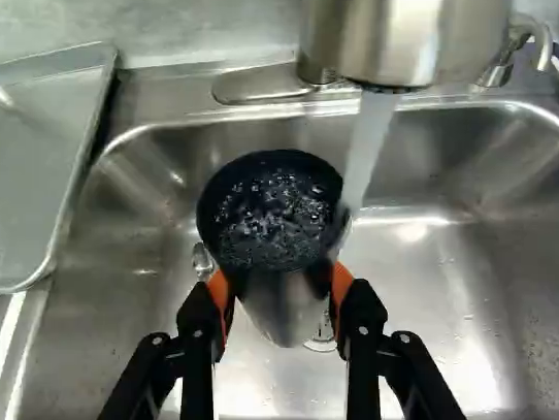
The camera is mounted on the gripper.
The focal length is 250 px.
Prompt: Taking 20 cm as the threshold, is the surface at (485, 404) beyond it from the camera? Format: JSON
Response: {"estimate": true}

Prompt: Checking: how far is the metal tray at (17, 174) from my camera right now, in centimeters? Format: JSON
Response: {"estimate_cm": 27.9}

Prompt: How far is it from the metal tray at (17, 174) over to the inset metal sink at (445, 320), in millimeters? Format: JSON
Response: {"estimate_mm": 593}

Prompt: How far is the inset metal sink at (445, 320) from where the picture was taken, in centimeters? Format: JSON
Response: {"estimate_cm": 36.1}

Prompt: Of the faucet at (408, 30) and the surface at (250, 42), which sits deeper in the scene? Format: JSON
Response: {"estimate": "surface at (250, 42)"}

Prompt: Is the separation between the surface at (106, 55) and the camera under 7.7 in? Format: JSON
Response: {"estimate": false}

